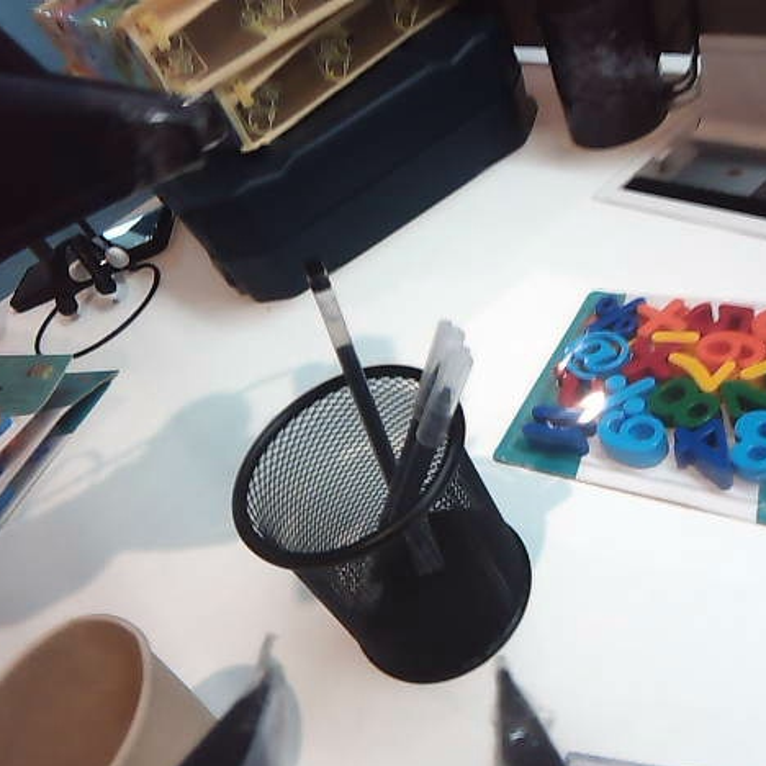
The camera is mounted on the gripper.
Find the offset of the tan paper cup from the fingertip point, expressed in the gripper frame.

Left: 12.9 cm, down: 16.4 cm and forward: 10.9 cm.

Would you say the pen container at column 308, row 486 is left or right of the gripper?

Left.

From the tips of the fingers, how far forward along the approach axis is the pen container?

17.5 cm.

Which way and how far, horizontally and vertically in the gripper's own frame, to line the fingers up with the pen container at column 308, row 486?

Left: 5.4 cm and down: 11.0 cm.

